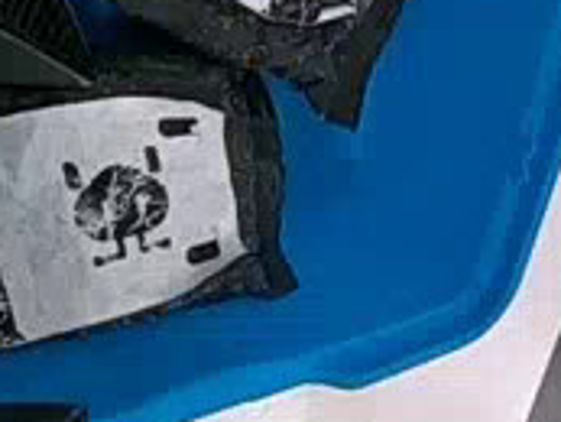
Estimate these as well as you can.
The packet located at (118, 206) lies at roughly 7.6 in from the camera.
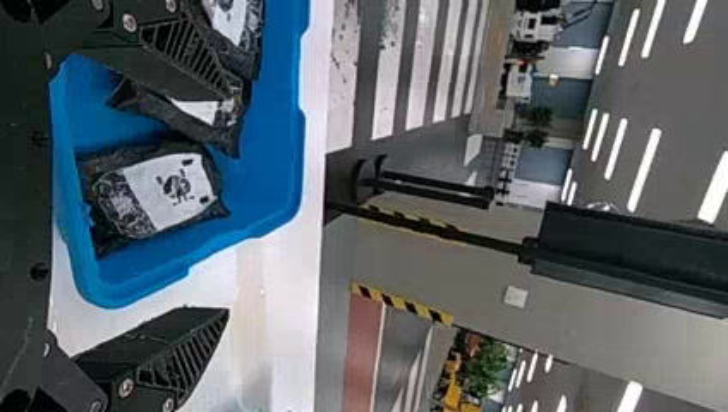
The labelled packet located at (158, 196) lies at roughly 11.9 in from the camera.
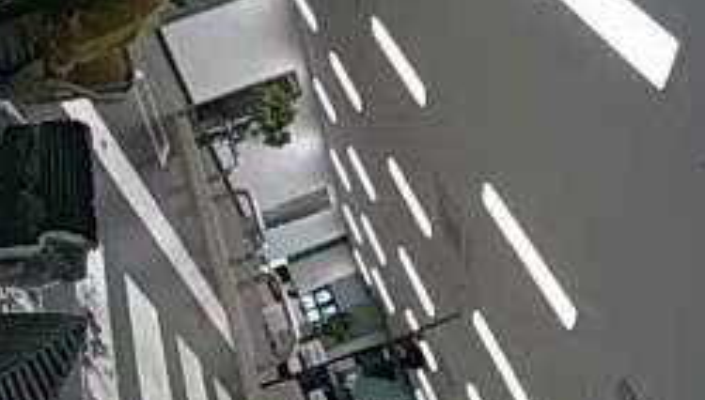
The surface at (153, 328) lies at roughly 157.9 in from the camera.
